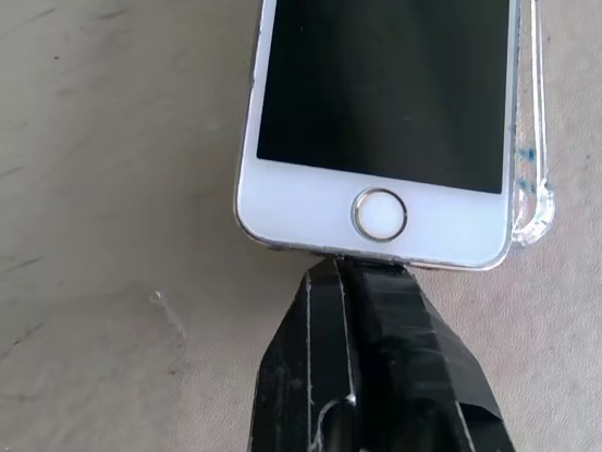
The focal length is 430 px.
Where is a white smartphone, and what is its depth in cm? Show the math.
Pixel: (378, 148)
Endpoints: (248, 113), (514, 122)
Apparent size = √((514 - 248)² + (122 - 113)²) = 266 px
Real size ≈ 5.2 cm
Distance from the camera = focal length · real size / apparent size = 430 · 5.2 / 266 = 8.4 cm
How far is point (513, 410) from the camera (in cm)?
10.3
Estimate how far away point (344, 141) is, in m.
0.082
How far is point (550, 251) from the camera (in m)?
0.107
